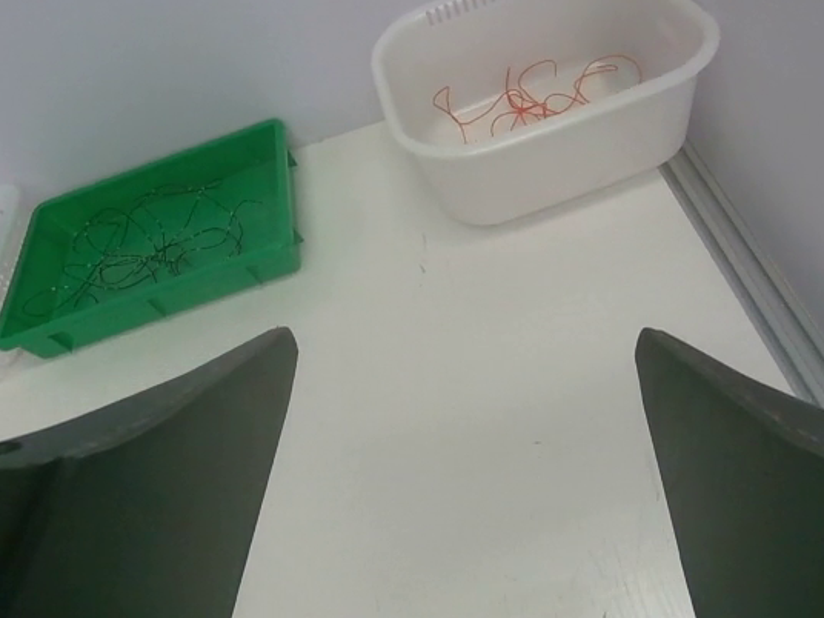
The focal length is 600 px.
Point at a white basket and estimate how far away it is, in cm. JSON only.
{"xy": [584, 6], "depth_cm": 76.8}
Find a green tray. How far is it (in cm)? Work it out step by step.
Position in the image: (189, 229)
Edge pixels: (8, 293), (292, 192)
Apparent size = √((292 − 8)² + (293 − 192)²) = 301 px
True size ≈ 37.3 cm
Depth = focal length × true size / apparent size = 600 × 37.3 / 301 = 74.4 cm
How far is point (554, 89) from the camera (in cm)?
81.5
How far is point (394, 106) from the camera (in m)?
0.646
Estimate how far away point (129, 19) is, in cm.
68.9
